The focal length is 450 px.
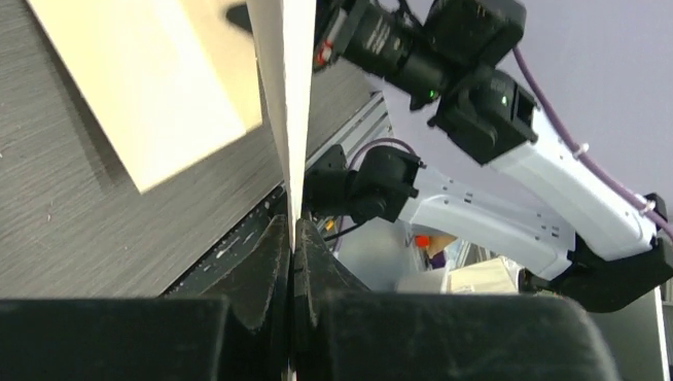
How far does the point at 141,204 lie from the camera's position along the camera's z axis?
15.34 inches

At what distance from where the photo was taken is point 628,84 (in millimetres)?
675

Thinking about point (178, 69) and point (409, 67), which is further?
point (409, 67)

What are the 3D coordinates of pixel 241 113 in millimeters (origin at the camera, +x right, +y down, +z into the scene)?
(-87, -70, 396)

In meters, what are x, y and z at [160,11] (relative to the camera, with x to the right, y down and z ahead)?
(-0.149, -0.150, 0.356)

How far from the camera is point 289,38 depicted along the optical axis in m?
0.10

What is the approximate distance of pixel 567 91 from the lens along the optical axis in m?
0.71

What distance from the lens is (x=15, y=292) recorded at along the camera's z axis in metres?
0.30

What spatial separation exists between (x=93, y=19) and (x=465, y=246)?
1.03m

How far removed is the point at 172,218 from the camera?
0.42m

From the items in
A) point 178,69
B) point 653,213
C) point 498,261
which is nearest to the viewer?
point 178,69

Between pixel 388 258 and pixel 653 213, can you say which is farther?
pixel 388 258

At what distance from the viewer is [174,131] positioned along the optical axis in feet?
1.19

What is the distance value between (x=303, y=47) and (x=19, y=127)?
296mm

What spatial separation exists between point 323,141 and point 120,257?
0.37 metres

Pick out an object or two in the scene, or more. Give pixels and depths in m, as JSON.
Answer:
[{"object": "letter", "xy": [286, 44], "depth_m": 0.097}]

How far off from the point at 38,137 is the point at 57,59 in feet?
0.21

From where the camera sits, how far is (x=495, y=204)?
0.54 m
